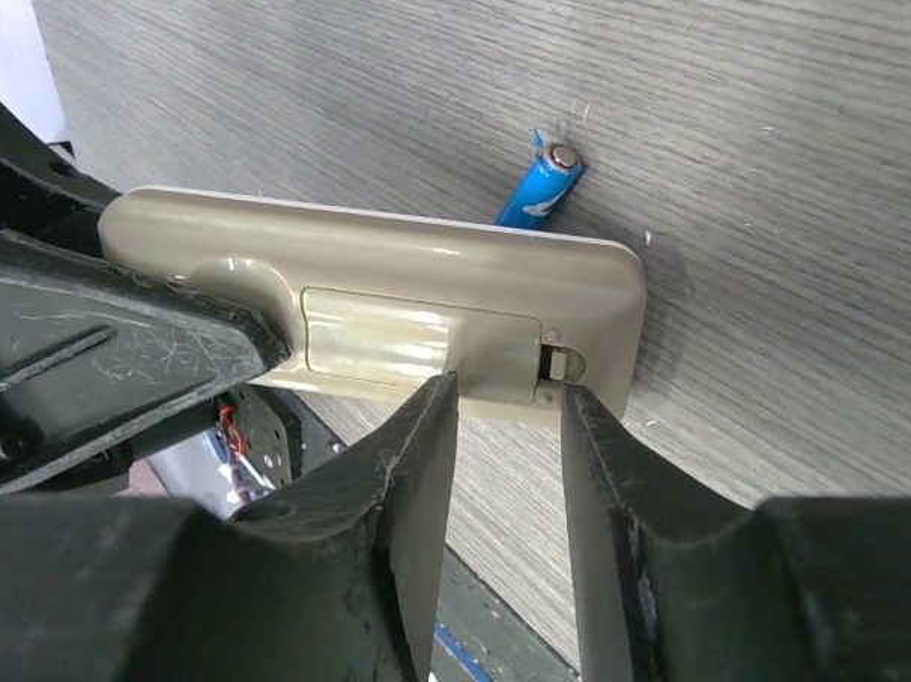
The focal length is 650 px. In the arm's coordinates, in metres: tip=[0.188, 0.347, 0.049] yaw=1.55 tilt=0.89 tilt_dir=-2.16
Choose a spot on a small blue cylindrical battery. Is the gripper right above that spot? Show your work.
Small blue cylindrical battery: at (553, 175)
Spot straight below the gripper: (519, 390)
Error right in the image ≈ -0.010 m (as if seen from straight overhead; perspective puts the point's pixel right of the landing spot)
Error up in the image ≈ 0.046 m
Image right, in the arm's axes = (cos(yaw), sin(yaw)) = (cos(1.55), sin(1.55)) = (0.021, 1.000)
Image up, in the arm's axes = (-sin(yaw), cos(yaw)) = (-1.000, 0.021)
Move = error right × image right + error up × image up = -0.010 × (0.021, 1.000) + 0.046 × (-1.000, 0.021) = (-0.046, -0.009) m
Goal = tip + move = (0.188, 0.347) + (-0.046, -0.009) = (0.142, 0.338) m
Length of the move = √((-0.046)² + (-0.009)²) = 0.047 m
Lined up (within 0.02 m)? 0.047 ≥ 0.02, so no
